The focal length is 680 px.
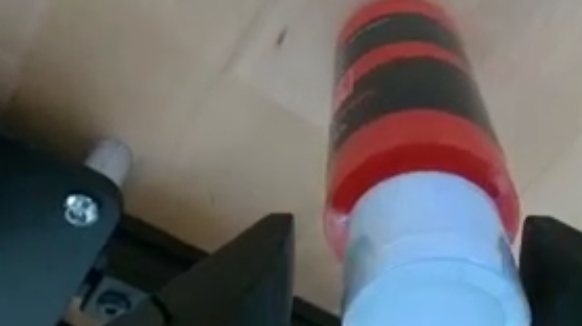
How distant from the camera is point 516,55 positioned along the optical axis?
176mm

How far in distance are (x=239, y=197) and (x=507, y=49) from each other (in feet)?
0.294

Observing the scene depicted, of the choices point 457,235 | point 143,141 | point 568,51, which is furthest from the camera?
point 143,141

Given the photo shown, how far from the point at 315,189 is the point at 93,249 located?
6.4cm

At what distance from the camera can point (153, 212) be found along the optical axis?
21.3 centimetres

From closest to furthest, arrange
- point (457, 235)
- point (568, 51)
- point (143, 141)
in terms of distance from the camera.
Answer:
point (457, 235) → point (568, 51) → point (143, 141)

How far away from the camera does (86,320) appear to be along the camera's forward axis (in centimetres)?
22.4

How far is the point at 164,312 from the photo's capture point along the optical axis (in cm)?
7.2

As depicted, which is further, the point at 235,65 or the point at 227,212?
the point at 227,212

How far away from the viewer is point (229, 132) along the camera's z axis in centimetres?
19.6

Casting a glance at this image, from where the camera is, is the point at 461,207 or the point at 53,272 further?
the point at 53,272

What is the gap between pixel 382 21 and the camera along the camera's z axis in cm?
15.8

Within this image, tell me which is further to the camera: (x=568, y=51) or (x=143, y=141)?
(x=143, y=141)

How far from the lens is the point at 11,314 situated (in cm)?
20.2

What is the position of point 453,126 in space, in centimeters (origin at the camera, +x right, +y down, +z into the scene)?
(2.8, -0.6, 11.3)

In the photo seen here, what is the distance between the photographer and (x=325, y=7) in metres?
0.174

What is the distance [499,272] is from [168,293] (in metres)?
0.043

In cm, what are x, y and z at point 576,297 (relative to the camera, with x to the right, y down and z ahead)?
(3.6, 1.7, 8.3)

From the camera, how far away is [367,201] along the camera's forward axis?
0.345ft

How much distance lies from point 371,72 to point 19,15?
101mm

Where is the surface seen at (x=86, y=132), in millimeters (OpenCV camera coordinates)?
(-58, -9, 199)

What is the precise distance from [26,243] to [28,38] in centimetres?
5.5
